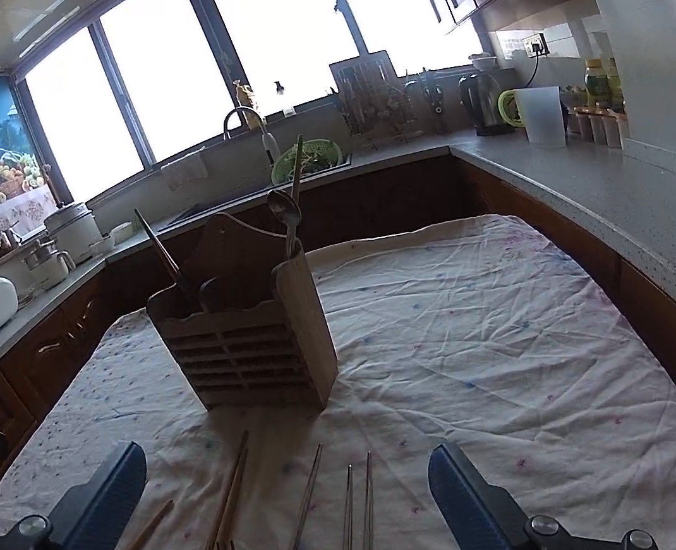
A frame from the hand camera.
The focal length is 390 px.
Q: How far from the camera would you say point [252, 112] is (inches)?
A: 65.9 inches
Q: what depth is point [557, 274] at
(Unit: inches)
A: 16.6 inches
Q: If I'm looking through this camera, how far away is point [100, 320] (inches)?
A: 52.7 inches
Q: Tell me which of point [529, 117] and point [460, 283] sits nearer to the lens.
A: Point [460, 283]
